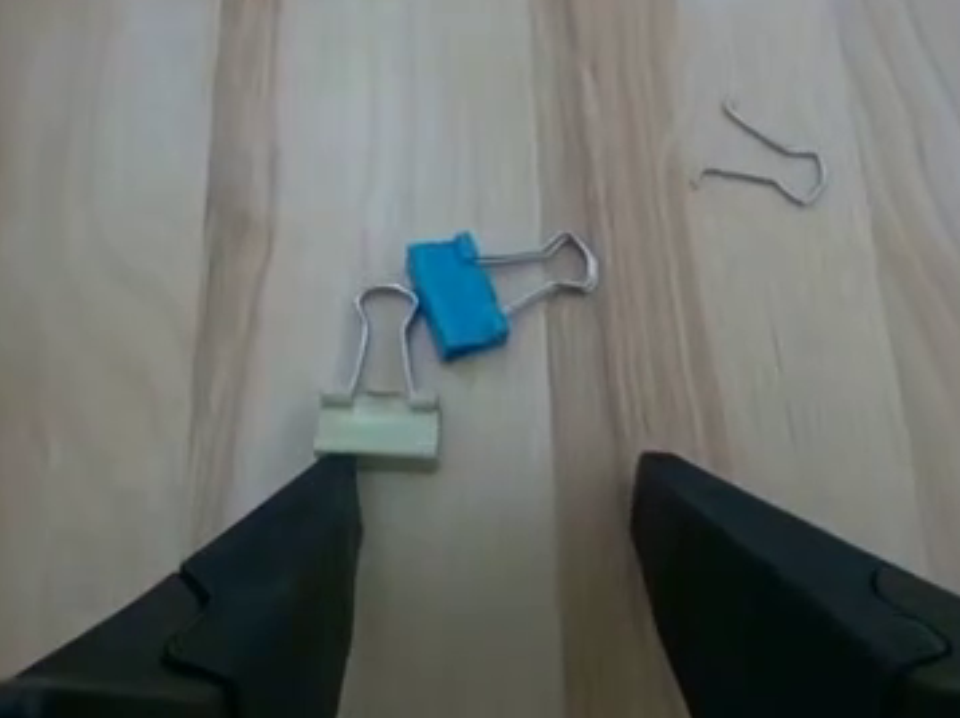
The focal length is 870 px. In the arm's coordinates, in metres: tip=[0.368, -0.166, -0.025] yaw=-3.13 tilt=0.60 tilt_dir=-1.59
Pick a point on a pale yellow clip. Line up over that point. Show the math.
Pale yellow clip: at (379, 432)
Spot straight below the gripper: (484, 488)
Offset right in the picture ≈ -0.013 m
Offset up in the picture ≈ 0.007 m
Picture right, in the arm's axes = (cos(yaw), sin(yaw)) = (cos(-3.13), sin(-3.13)) = (-1.000, -0.012)
Picture up, in the arm's axes = (-sin(yaw), cos(yaw)) = (0.012, -1.000)
Move = offset right × picture right + offset up × picture up = -0.013 × (-1.000, -0.012) + 0.007 × (0.012, -1.000) = (0.013, -0.007) m
Target = tip + move = (0.368, -0.166) + (0.013, -0.007) = (0.381, -0.173) m
Distance to move = √(0.013² + (-0.007)²) = 0.015 m
Lined up before moving (within 0.02 m)? 0.015 < 0.02, so yes
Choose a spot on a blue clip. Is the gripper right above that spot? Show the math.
Blue clip: at (457, 290)
Spot straight below the gripper: (484, 488)
Offset right in the picture ≈ -0.003 m
Offset up in the picture ≈ 0.026 m
Picture right, in the arm's axes = (cos(yaw), sin(yaw)) = (cos(-3.13), sin(-3.13)) = (-1.000, -0.012)
Picture up, in the arm's axes = (-sin(yaw), cos(yaw)) = (0.012, -1.000)
Move = offset right × picture right + offset up × picture up = -0.003 × (-1.000, -0.012) + 0.026 × (0.012, -1.000) = (0.003, -0.026) m
Target = tip + move = (0.368, -0.166) + (0.003, -0.026) = (0.371, -0.192) m
Distance to move = √(0.003² + (-0.026)²) = 0.026 m
Lined up (within 0.02 m)? 0.026 ≥ 0.02, so no
